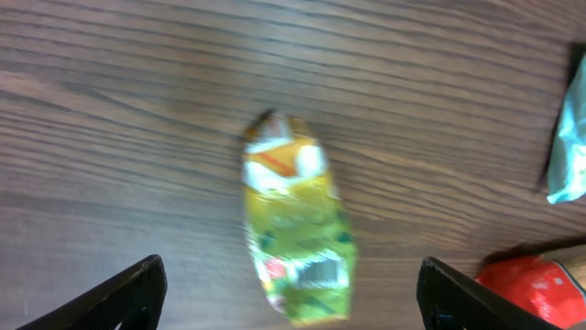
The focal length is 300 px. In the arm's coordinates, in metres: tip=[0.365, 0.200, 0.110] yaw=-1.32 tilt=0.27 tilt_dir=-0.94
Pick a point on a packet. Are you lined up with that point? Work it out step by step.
Packet: pixel (302, 247)
Spot straight below the gripper: (257, 185)
Gap right in the image ≈ 0.023 m
Gap up in the image ≈ -0.038 m
Image right, in the arm's axes = (cos(yaw), sin(yaw)) = (cos(-1.32), sin(-1.32)) = (0.248, -0.969)
Image up, in the arm's axes = (-sin(yaw), cos(yaw)) = (0.969, 0.248)
Move = gap right × image right + gap up × image up = 0.023 × (0.248, -0.969) + (-0.038) × (0.969, 0.248) = (-0.031, -0.032) m
Target = tip + move = (0.365, 0.200) + (-0.031, -0.032) = (0.334, 0.168) m
Distance to move = √((-0.031)² + (-0.032)²) = 0.045 m
Lined up (within 0.02 m)? 0.045 ≥ 0.02, so no
